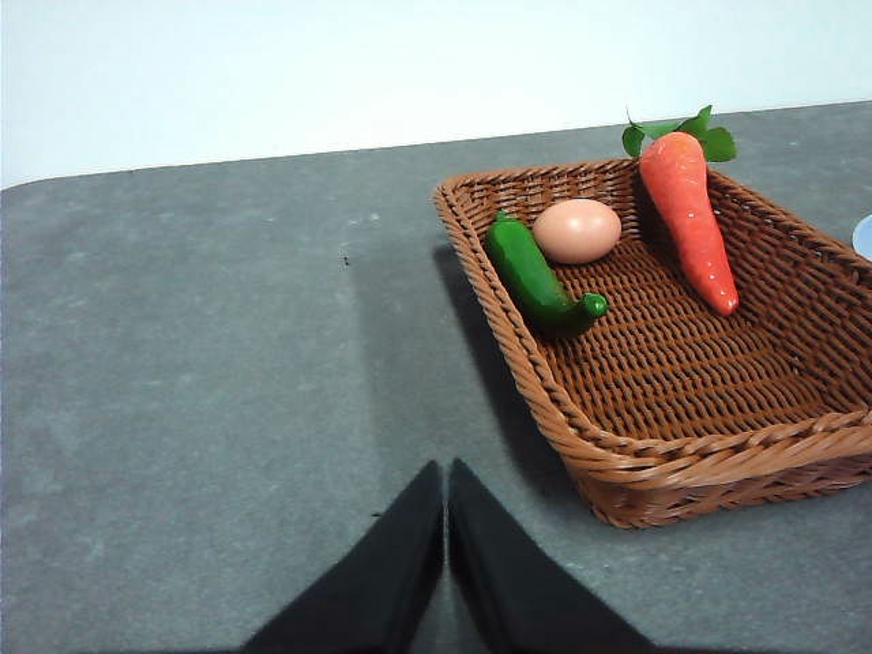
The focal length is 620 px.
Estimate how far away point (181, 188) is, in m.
0.627
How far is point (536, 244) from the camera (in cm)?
39.5
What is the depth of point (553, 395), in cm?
23.0
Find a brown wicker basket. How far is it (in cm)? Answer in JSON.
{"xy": [679, 412], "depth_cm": 30.2}
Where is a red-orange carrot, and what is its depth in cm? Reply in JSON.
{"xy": [673, 160], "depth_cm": 40.7}
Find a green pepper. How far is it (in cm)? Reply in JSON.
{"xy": [542, 300], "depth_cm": 34.4}
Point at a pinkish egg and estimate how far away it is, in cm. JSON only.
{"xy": [577, 230], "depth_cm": 40.5}
